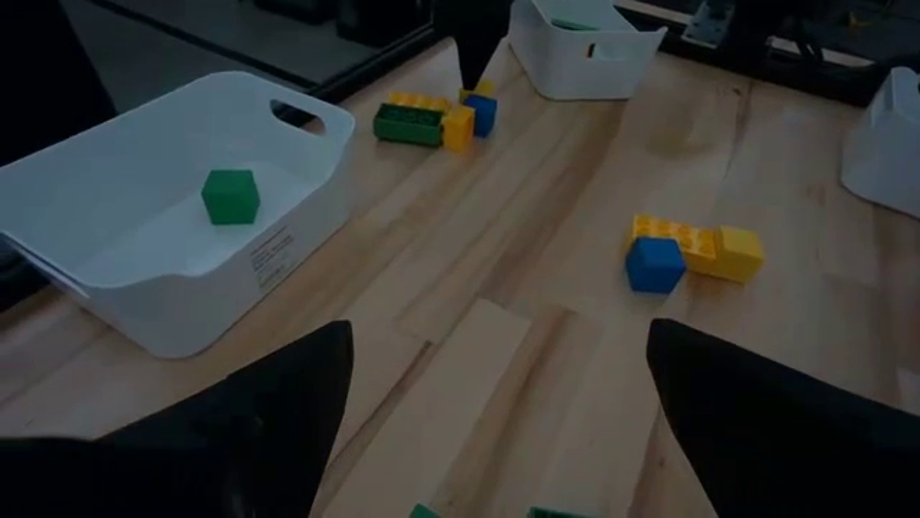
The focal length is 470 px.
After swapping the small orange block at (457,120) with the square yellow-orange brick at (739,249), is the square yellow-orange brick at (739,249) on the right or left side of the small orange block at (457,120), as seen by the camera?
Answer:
left
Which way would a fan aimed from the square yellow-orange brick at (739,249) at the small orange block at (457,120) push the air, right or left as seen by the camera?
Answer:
left
